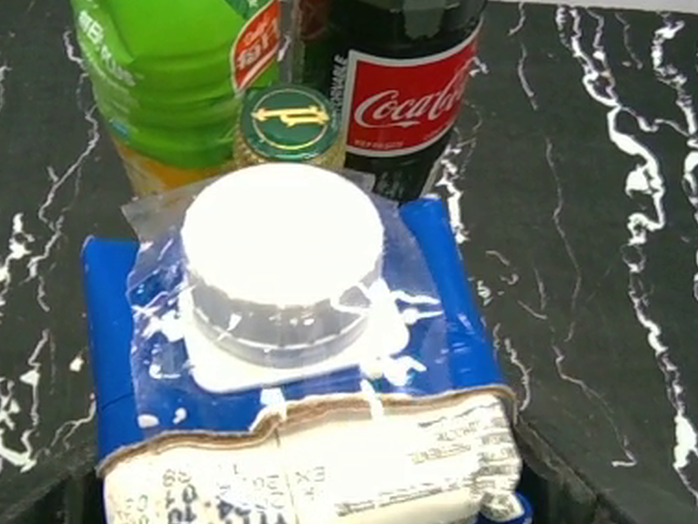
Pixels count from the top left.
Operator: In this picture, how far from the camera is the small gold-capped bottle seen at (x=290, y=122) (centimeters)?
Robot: 18.5 centimeters
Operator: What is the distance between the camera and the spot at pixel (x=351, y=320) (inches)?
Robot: 4.1 inches
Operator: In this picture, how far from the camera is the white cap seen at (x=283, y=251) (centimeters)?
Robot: 10.3 centimeters
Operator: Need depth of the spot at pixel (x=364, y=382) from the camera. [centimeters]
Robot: 10.4 centimeters
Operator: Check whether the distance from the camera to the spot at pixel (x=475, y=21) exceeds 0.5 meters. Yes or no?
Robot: no
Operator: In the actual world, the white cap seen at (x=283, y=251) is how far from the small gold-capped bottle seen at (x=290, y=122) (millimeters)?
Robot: 89 millimeters
